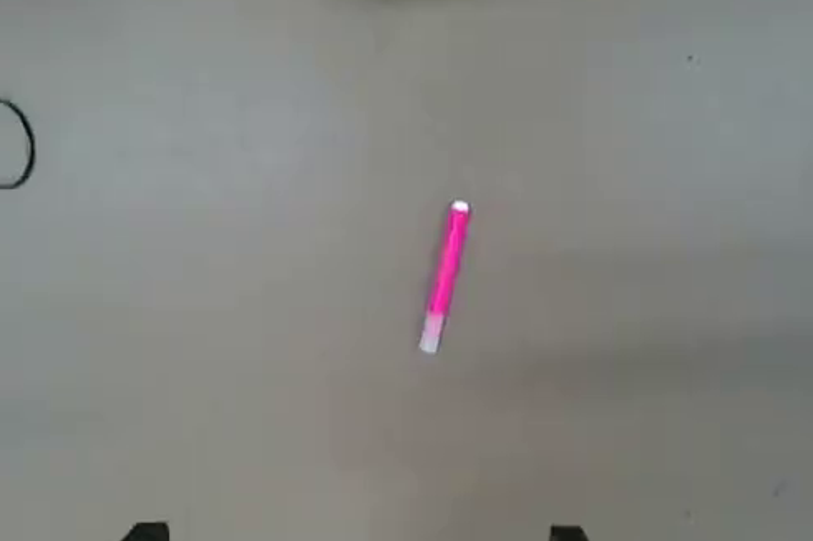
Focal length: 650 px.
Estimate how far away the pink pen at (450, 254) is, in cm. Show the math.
Actual span ≈ 13.4 cm
Opposite edges: (429, 352), (462, 201)
Span in the image = √((462 - 429)² + (352 - 201)²) = 155 px
Depth = focal length × actual span / span in the image = 650 × 13.4 / 155 = 56.2 cm
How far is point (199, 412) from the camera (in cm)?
59.6
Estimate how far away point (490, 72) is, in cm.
53.2
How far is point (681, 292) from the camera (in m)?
0.563
